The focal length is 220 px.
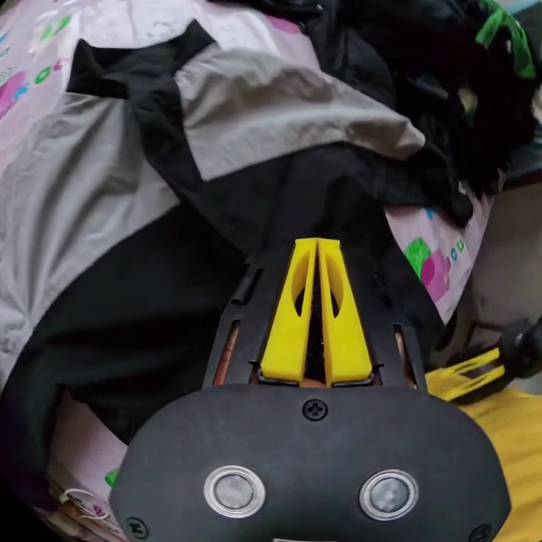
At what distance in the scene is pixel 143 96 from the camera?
0.679 ft

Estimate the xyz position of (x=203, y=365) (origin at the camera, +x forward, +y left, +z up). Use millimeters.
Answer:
(262, 88, -120)

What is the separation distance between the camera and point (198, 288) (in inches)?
9.56

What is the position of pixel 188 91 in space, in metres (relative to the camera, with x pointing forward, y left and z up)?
(0.239, 0.132, 0.251)

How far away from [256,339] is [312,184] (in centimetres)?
26.2

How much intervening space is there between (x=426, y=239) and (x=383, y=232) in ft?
0.733

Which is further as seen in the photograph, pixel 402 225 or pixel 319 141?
pixel 402 225

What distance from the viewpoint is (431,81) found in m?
0.338

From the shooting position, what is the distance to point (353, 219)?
0.994ft

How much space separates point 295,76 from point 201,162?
0.709 feet

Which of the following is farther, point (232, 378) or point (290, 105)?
point (290, 105)

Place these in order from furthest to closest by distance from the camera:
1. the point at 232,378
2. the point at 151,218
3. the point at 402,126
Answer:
the point at 402,126
the point at 151,218
the point at 232,378

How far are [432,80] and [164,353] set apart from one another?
832 millimetres

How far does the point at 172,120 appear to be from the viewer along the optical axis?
0.236 m

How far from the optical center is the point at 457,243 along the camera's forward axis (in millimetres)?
517

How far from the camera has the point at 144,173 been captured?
0.236m

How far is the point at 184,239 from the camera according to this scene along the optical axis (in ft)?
0.835

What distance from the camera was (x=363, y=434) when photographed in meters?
0.043

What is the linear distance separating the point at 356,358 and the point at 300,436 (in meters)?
0.031

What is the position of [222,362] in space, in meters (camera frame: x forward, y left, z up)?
(0.073, 0.018, -0.032)

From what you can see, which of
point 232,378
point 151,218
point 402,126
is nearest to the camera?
point 232,378

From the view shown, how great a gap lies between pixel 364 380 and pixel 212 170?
10.85 inches
